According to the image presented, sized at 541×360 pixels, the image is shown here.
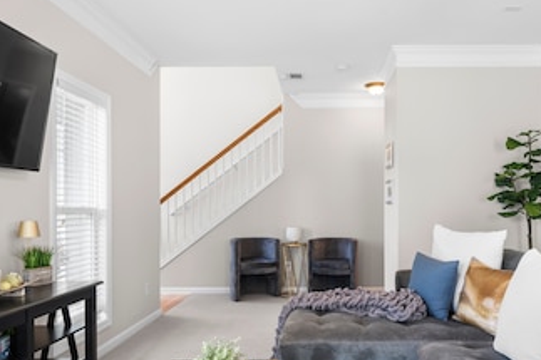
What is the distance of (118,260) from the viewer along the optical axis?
4.25 m

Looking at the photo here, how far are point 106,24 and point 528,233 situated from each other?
4072 mm

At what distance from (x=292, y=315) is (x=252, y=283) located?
369cm

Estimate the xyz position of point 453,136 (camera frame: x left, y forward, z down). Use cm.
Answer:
(-177, 438, -41)

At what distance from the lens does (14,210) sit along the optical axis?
2989 millimetres

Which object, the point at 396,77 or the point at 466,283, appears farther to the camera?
the point at 396,77

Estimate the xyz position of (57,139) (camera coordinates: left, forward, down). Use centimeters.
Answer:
(144, 350, -25)

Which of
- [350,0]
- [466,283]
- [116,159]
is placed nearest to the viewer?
[466,283]

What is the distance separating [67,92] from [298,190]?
3.96 m

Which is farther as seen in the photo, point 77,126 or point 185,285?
point 185,285

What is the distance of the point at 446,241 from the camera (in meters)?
3.32

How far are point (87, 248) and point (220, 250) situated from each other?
3.16 metres

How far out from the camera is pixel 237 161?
7.19 m

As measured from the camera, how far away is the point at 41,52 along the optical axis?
115 inches

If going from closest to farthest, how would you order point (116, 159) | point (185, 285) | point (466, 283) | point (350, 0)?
point (466, 283), point (350, 0), point (116, 159), point (185, 285)

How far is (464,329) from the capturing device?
2.61 metres

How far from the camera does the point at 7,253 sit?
2.89m

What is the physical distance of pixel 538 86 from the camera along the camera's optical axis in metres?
4.31

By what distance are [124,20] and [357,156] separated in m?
3.89

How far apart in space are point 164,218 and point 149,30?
3232 millimetres

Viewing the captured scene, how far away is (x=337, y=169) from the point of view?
6.97 m

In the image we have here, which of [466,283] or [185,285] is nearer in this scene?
[466,283]

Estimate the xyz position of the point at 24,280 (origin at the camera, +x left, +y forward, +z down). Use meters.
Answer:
(1.38, 2.85, 0.59)
